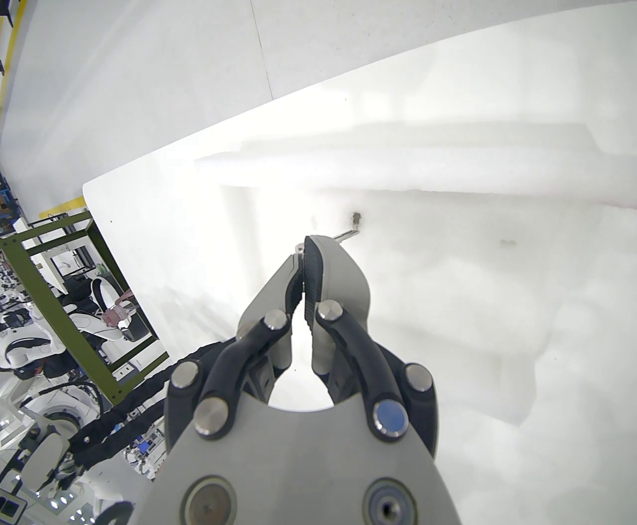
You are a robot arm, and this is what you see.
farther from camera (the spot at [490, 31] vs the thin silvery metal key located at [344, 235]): thin silvery metal key located at [344, 235]
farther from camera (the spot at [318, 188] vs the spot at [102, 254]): spot at [102, 254]
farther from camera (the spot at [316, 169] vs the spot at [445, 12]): spot at [445, 12]
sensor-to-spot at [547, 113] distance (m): 0.100
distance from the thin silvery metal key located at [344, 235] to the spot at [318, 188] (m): 0.040
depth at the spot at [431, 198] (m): 0.137
